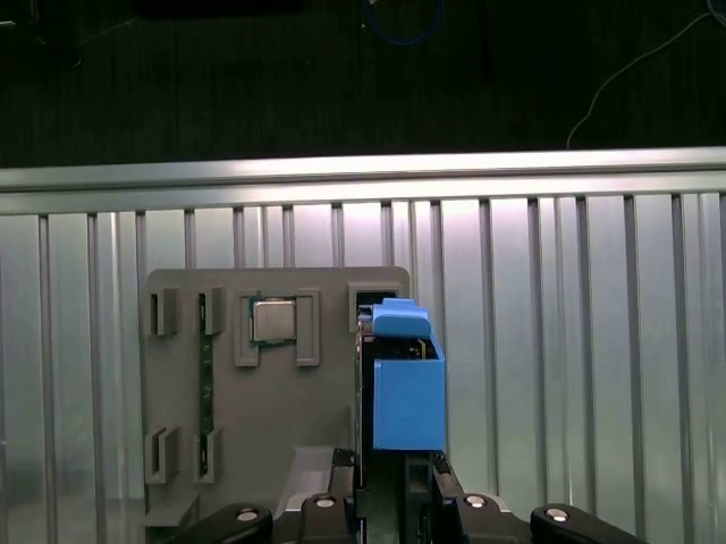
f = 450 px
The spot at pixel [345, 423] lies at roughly 0.352m from the camera.
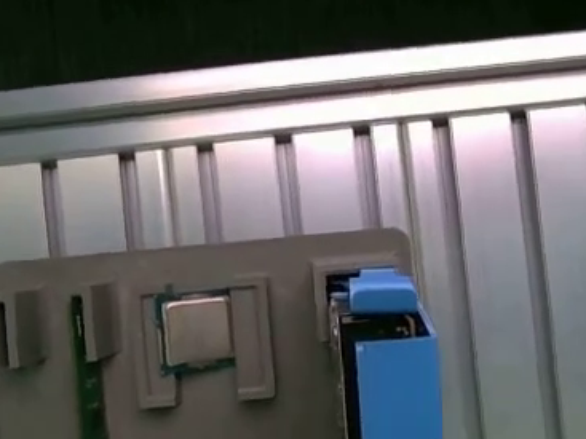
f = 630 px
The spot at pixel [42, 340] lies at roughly 0.313m from the camera.
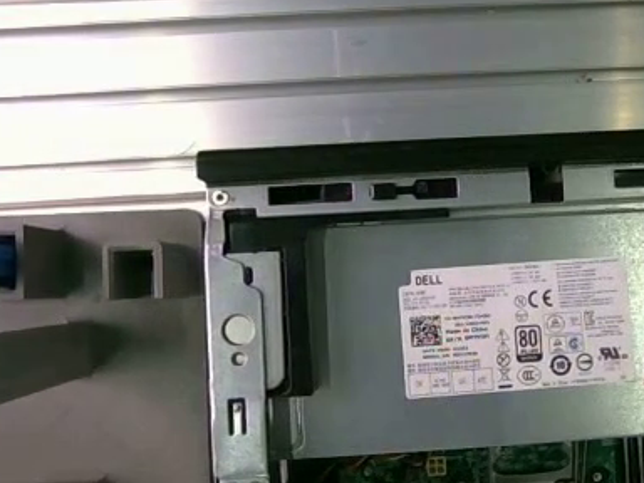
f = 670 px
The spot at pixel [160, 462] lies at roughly 0.379m from the camera.
